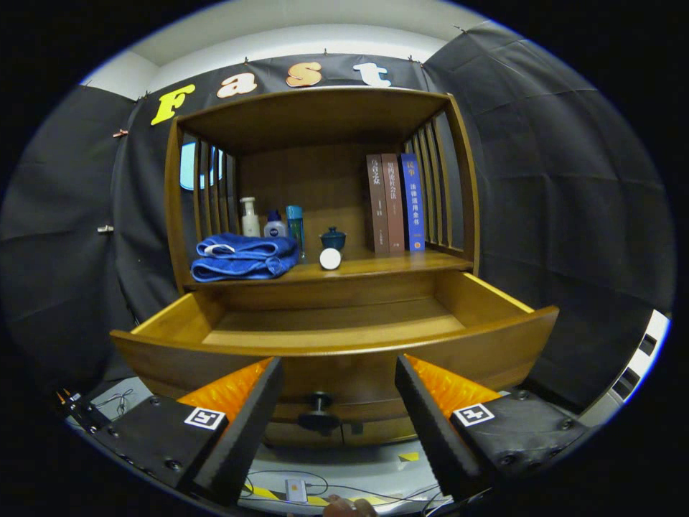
The point at (377, 267) is how far from the camera? Measure in mm. Number only.
417
Guess how far the point at (167, 373) is from the lens. Measure in mm. Number only.
175
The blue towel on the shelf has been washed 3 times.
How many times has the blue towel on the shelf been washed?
3 times
If you measured from the camera, would the dark lidded pot at (333, 238) or the folded blue towel at (244, 250) be closer?
folded blue towel
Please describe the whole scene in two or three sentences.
A wooden cabinet with an open, empty drawer stands in front of black fabric curtains, seen through a wide fisheye lens. Its shelf holds a blue towel, several bottles, a dark lidded pot, a small white round object and three upright books. Two dark gripper fingers with orange inserts extend into the foreground, and colourful letters spelling "Fast" hang above the cabinet.
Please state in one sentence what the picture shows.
The picture shows a robotic gripper in front of a wooden cabinet that has an open drawer and a shelf of books, bottles and a blue towel.
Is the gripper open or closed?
The gripper is open.
